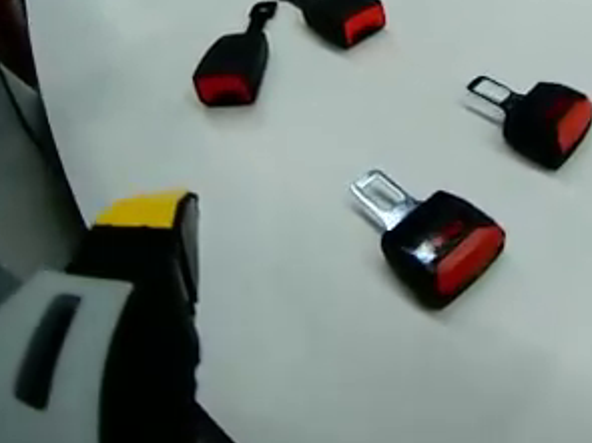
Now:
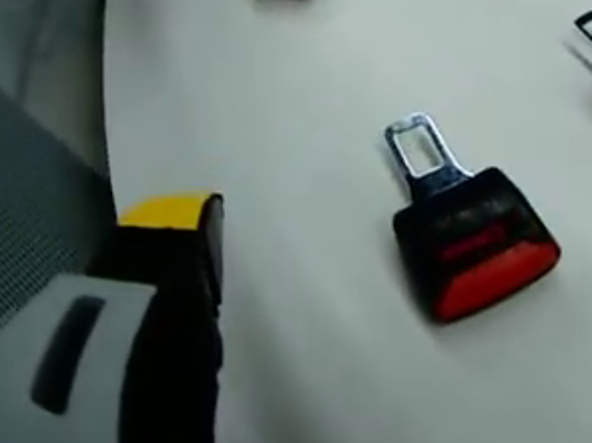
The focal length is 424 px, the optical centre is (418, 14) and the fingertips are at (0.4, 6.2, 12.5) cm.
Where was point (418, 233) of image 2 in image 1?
[400, 247]
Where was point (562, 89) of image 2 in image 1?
[467, 134]
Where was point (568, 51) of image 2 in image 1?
[466, 108]
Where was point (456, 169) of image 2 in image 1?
[412, 198]
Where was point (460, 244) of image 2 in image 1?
[435, 240]
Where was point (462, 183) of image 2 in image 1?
[420, 206]
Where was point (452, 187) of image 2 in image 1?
[414, 210]
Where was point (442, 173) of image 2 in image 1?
[403, 204]
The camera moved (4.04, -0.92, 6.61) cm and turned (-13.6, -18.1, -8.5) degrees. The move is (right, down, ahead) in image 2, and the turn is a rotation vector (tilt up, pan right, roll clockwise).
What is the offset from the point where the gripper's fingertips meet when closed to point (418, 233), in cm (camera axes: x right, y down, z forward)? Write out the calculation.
Same point in image 1: (400, 247)
Lens distortion: too large to triangulate
Depth: about 13.1 cm
Right of the camera: about 0.0 cm
Down from the camera: about 7.5 cm
From the fingertips = (right, down, depth) - fingertips = (0.0, 7.5, 13.1) - (0.4, 6.2, 12.5) = (-0.4, 1.3, 0.6) cm
Would closing now pinch that exact spot? maybe
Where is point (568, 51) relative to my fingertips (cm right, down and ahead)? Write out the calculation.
Same point in image 1: (466, 108)
Lens distortion: too large to triangulate
Depth: about 21.2 cm
Right of the camera: about 7.9 cm
Down from the camera: about 2.0 cm
From the fingertips = (right, down, depth) - fingertips = (7.9, 2.0, 21.2) - (0.4, 6.2, 12.5) = (7.5, -4.2, 8.7) cm
Would closing now pinch that exact spot? no
